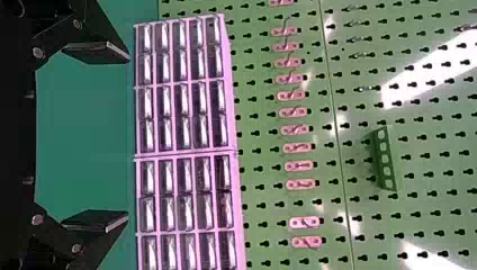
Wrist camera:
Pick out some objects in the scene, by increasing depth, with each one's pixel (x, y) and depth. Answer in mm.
1. pink drawer organizer: [189, 216]; 507 mm
2. pink pegboard hook: [299, 242]; 634 mm
3. pink pegboard hook: [307, 222]; 639 mm
4. green pegboard: [313, 199]; 648 mm
5. pink pegboard hook: [299, 183]; 652 mm
6. pink pegboard hook: [303, 164]; 660 mm
7. pink pegboard hook: [290, 147]; 669 mm
8. pink pegboard hook: [300, 128]; 673 mm
9. pink pegboard hook: [297, 111]; 683 mm
10. pink pegboard hook: [296, 93]; 691 mm

